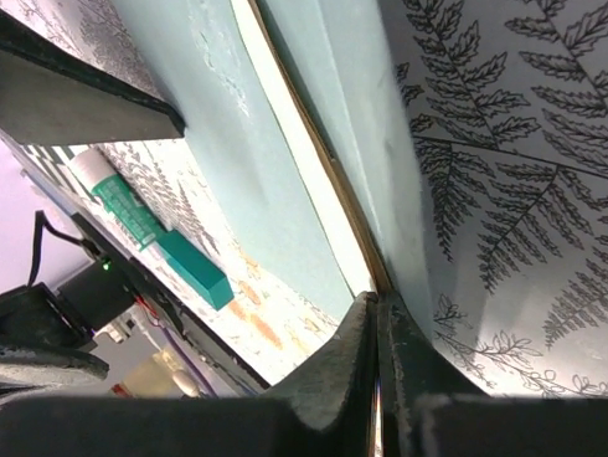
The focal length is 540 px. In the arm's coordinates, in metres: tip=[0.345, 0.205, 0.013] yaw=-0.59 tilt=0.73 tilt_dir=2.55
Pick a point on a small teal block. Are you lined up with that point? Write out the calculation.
Small teal block: at (196, 268)
Spot straight below the gripper: (403, 279)
Offset right in the picture ≈ -0.144 m
Offset up in the picture ≈ -0.117 m, ignoring height (the point only appears above the landing spot because of the viewpoint)
Picture right, in the arm's axes = (cos(yaw), sin(yaw)) = (cos(-0.59), sin(-0.59)) = (0.831, -0.556)
Picture up, in the arm's axes = (-sin(yaw), cos(yaw)) = (0.556, 0.831)
Move = offset right * picture right + offset up * picture up = -0.144 * (0.831, -0.556) + (-0.117) * (0.556, 0.831) = (-0.185, -0.017) m
New position = tip + move = (0.345, 0.205) + (-0.185, -0.017) = (0.160, 0.188) m
Length of the move = sqrt((-0.185)^2 + (-0.017)^2) = 0.186 m
Lined up (within 0.02 m)? 0.186 >= 0.02, so no
